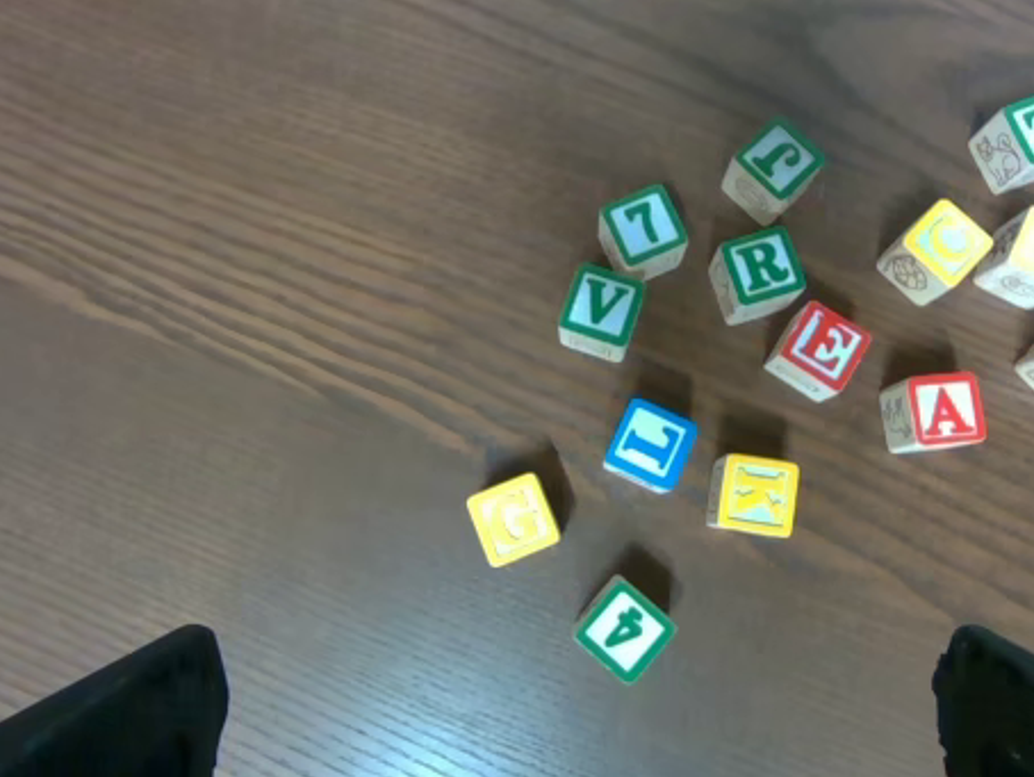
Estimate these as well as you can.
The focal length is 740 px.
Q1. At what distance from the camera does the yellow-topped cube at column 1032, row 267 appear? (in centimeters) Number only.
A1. 31.3

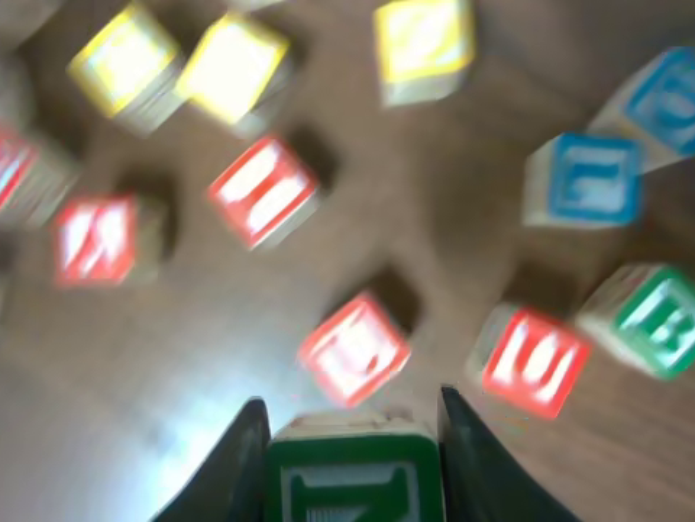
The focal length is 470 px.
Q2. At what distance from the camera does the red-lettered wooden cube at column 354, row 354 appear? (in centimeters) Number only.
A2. 17.5

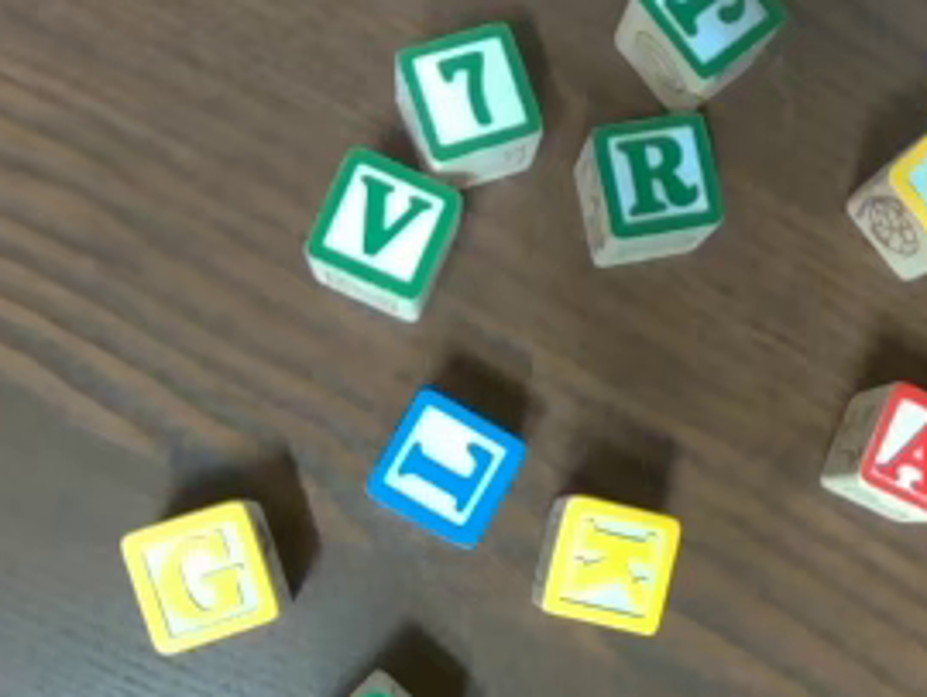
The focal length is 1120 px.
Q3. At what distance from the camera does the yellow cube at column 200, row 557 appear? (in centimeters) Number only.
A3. 26.4

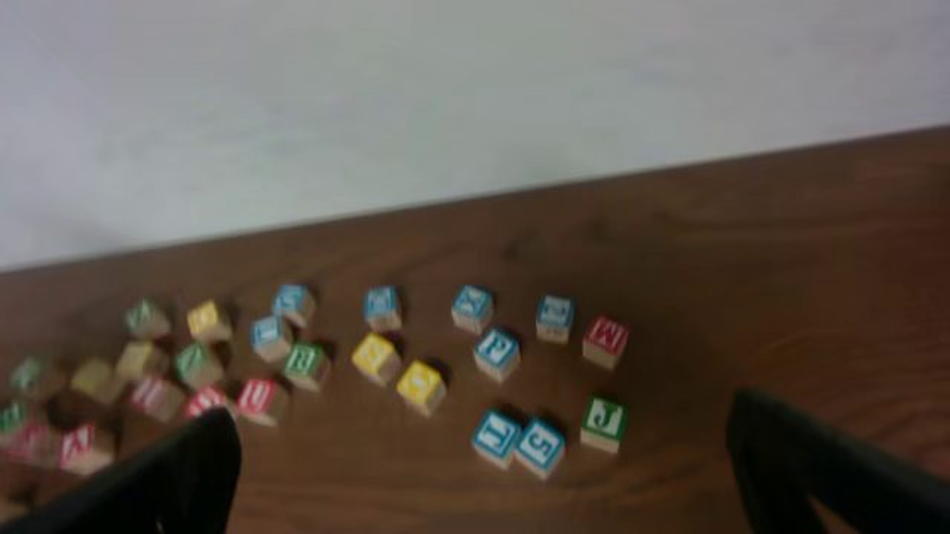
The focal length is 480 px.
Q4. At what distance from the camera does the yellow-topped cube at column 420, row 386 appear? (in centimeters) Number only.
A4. 41.7

